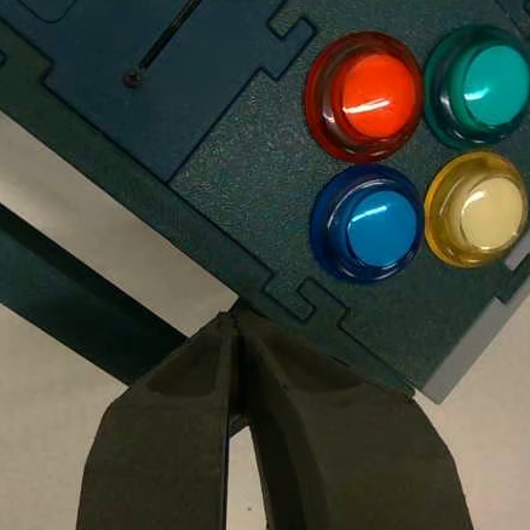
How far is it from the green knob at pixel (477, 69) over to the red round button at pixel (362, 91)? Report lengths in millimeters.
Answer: The Euclidean distance from the green knob at pixel (477, 69) to the red round button at pixel (362, 91) measures 32 mm.
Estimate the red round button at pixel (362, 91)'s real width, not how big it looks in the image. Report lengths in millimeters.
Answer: In reality, the red round button at pixel (362, 91) is 30 mm wide.
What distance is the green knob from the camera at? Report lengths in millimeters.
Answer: From where the picture was taken, the green knob is about 134 mm away.
